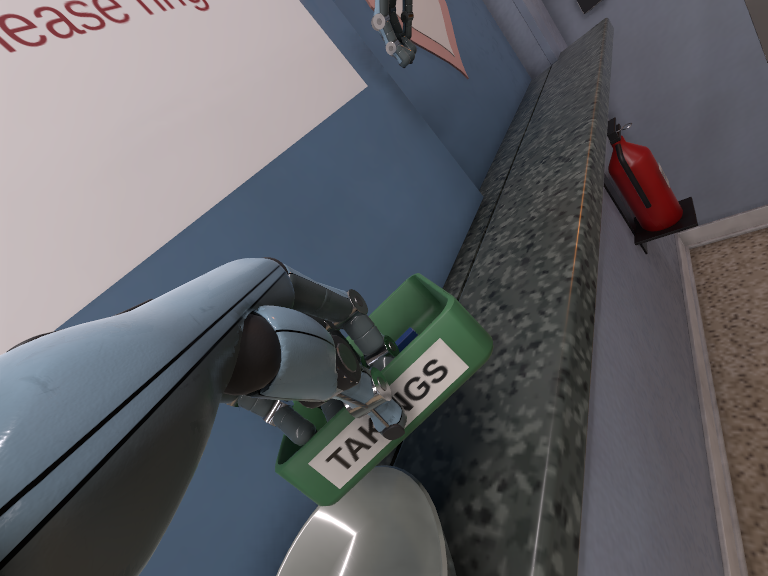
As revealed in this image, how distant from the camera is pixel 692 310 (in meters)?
1.257

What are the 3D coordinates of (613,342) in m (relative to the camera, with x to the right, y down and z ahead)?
(0.485, 0.115, 0.736)

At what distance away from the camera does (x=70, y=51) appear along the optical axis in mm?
274

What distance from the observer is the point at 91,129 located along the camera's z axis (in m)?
0.268

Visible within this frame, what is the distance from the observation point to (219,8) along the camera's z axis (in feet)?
1.228

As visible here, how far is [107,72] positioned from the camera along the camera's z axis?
28.7cm

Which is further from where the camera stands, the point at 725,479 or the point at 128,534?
the point at 725,479

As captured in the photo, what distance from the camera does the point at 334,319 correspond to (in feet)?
0.616

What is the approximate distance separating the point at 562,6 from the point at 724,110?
2.134ft

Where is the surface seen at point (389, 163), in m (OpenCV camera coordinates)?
(0.008, -0.173, 0.482)

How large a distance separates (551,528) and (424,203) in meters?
0.406

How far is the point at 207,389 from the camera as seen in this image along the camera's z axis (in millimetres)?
73

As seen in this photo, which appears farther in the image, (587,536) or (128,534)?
(587,536)

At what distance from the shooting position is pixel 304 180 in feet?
1.256

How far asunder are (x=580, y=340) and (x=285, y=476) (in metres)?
0.246

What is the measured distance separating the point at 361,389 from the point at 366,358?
45 mm

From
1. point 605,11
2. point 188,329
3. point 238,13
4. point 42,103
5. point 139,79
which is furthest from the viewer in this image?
point 605,11

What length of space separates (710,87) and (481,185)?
109.9 centimetres

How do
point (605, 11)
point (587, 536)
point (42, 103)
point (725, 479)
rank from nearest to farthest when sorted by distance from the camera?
point (42, 103), point (587, 536), point (725, 479), point (605, 11)

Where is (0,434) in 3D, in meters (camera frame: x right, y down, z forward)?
(-0.050, 0.019, 0.045)

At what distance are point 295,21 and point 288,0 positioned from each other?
3.0 cm

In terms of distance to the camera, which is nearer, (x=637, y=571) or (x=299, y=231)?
(x=299, y=231)

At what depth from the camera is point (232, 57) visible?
1.206 feet
